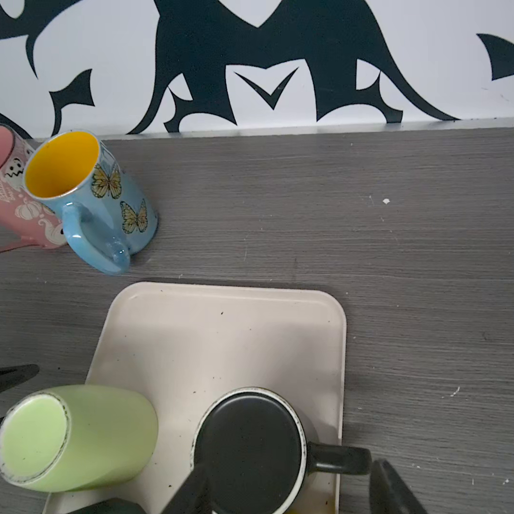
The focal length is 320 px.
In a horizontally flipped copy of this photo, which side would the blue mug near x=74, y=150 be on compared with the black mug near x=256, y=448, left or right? right
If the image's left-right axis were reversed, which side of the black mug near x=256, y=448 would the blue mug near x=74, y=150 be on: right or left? right
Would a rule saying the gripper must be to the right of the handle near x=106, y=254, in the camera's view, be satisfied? yes
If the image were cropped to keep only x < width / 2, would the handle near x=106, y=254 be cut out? no
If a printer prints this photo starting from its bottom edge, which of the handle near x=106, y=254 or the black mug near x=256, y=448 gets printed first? the black mug
